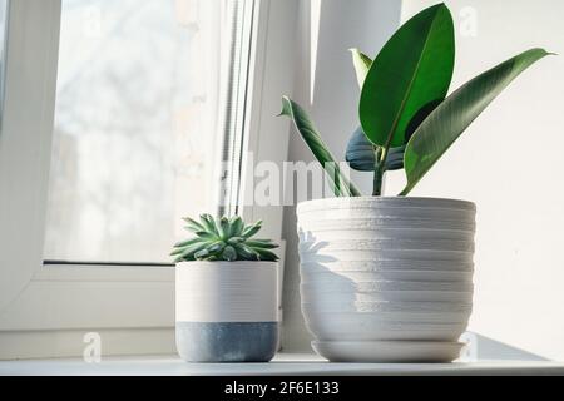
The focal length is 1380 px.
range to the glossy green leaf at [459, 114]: 133 centimeters
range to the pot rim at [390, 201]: 133 centimeters
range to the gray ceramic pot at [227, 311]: 134 centimeters
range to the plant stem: 140 centimeters
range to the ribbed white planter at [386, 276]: 132 centimeters
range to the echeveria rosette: 136 centimeters
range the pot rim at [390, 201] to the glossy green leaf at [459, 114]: 11 centimeters
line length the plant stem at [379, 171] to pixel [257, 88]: 35 centimeters
